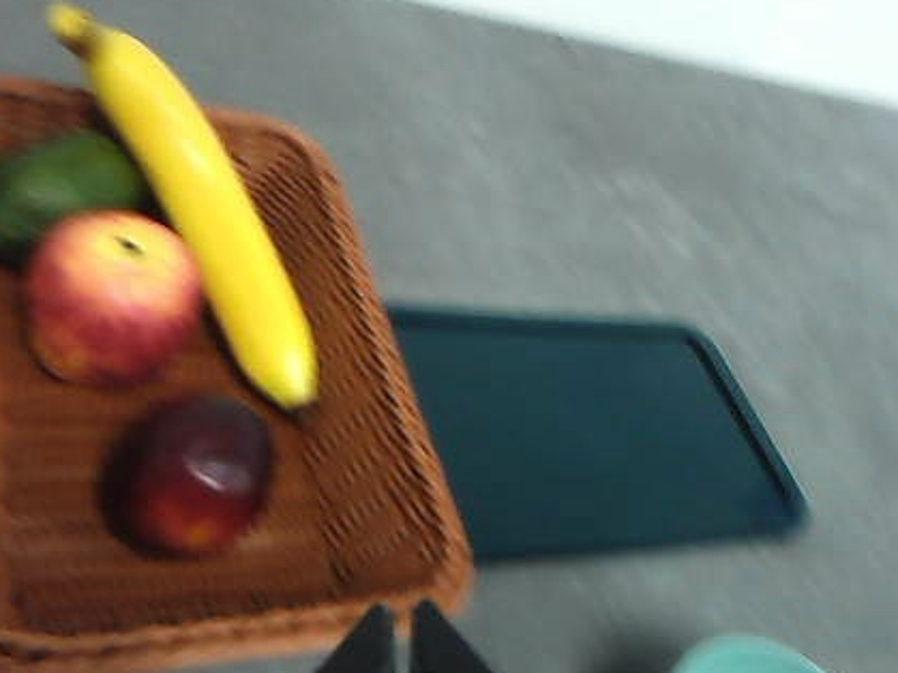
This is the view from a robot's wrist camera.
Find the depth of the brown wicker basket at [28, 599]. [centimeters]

35.6 cm

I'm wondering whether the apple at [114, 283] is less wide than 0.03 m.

no

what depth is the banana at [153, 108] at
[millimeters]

433 mm

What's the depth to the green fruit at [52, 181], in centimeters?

41.7 cm

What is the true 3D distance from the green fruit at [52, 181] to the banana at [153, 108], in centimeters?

5.5 cm

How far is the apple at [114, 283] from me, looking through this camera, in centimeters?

37.8 cm

